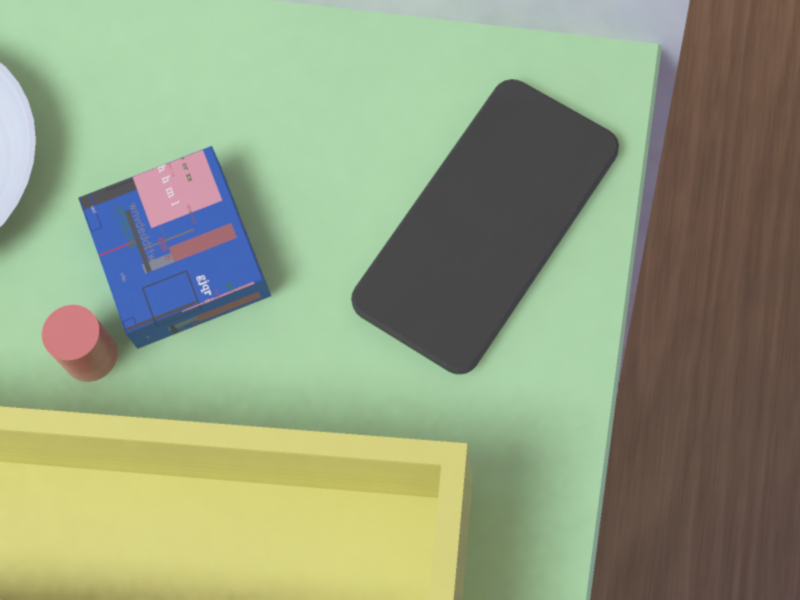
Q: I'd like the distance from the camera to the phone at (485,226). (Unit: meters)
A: Around 0.836 m.
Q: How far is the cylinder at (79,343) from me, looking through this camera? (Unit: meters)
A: I'd say 0.800 m.
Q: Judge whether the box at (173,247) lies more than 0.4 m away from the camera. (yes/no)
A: yes
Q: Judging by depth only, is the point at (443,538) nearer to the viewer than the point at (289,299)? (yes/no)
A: yes
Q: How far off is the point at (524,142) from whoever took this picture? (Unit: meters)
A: The depth is 0.850 m.
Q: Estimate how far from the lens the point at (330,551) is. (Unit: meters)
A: It's roughly 0.793 m from the lens.
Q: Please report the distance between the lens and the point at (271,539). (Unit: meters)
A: 0.797 m, roughly.
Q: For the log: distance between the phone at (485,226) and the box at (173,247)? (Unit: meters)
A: Looks like 0.158 m.
